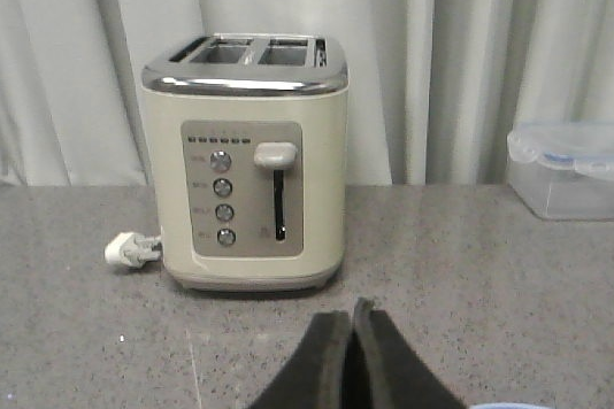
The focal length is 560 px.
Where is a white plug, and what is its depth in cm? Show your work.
Position in the image: (132, 249)
Edges: (130, 267), (135, 233)
Apparent size = √((135 − 130)² + (267 − 233)²) = 34 px
Real size ≈ 3.0 cm
Distance = focal length × real size / apparent size = 560 × 3.0 / 34 = 49.4 cm
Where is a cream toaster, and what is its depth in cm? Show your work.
Position in the image: (245, 110)
Edges: (151, 161), (345, 161)
Apparent size = 345 − 151 = 194 px
Real size ≈ 14.2 cm
Distance = focal length × real size / apparent size = 560 × 14.2 / 194 = 41.0 cm
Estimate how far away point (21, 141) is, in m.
0.648
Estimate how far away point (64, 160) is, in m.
0.659
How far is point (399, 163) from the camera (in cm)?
70.1
